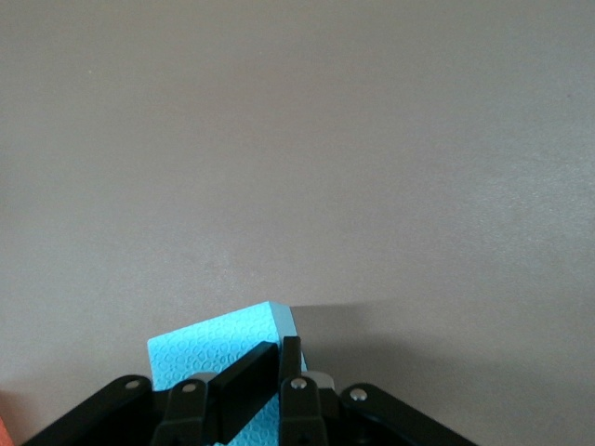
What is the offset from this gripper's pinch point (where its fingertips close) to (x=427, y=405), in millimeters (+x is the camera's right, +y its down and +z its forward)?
(77, 35, 23)

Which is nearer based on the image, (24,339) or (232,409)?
(232,409)

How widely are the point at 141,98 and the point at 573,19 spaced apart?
28.8 centimetres

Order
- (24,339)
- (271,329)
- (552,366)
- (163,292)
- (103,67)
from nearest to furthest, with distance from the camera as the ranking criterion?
(271,329) < (552,366) < (163,292) < (24,339) < (103,67)

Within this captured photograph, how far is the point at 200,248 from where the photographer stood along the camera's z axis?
0.802ft

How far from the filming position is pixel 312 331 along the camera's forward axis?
211 mm

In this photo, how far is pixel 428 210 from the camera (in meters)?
0.202

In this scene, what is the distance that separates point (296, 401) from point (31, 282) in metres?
0.286

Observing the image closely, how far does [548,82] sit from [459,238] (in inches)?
3.83

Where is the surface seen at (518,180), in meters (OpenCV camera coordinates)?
(0.116, -0.023, 0.190)

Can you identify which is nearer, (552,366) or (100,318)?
(552,366)

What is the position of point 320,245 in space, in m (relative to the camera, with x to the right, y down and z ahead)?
(0.012, 0.013, 0.218)

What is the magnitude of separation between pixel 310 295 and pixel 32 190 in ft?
0.867

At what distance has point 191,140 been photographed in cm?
26.1

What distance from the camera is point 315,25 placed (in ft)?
0.801

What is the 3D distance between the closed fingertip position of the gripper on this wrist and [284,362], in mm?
30

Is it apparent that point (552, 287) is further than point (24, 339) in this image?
No

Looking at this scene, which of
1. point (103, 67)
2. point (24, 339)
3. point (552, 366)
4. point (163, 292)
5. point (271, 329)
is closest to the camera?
point (271, 329)

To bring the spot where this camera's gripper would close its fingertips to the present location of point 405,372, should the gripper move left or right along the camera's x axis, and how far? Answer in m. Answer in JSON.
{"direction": "right", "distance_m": 0.068}

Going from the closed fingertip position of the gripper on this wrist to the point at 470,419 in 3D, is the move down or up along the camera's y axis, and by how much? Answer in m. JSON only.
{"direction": "down", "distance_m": 0.039}

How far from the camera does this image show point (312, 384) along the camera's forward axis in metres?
0.118

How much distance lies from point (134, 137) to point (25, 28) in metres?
0.195

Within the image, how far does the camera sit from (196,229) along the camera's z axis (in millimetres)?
248

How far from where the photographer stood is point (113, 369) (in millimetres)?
251

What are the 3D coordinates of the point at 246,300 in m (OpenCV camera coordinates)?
(-0.033, 0.048, 0.228)

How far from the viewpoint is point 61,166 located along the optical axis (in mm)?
300

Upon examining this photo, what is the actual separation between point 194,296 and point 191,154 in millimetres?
101
